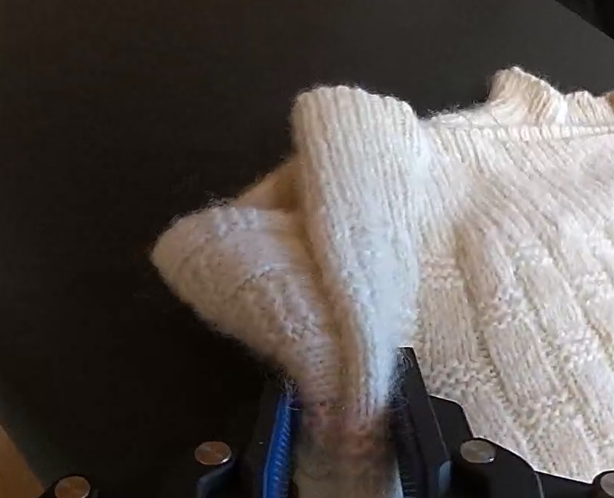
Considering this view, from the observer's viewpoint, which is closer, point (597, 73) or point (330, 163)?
point (330, 163)

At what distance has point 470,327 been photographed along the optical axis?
14.0 cm

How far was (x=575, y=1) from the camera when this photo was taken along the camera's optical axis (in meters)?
0.567

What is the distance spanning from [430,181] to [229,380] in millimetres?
104

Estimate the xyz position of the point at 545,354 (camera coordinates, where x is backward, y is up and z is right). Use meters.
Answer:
(-0.133, -0.033, 0.075)

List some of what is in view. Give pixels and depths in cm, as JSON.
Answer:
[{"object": "cream knitted sweater", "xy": [572, 269], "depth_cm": 15.5}, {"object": "dark round table", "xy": [78, 40], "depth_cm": 23.8}]

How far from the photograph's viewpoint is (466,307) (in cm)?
14.4

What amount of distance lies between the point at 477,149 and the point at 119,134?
0.534ft

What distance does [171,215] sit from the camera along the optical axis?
0.589 feet

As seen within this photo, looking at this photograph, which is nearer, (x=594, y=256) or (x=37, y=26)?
(x=594, y=256)

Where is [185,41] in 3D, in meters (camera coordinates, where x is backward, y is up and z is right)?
(-0.245, 0.118, -0.071)

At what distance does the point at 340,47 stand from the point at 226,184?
126 millimetres

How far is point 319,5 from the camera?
287 millimetres

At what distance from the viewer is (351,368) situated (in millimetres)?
106

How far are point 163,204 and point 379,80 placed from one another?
5.43 inches

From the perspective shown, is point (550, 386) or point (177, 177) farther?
point (177, 177)

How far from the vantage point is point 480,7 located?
0.334m

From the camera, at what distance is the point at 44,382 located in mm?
141
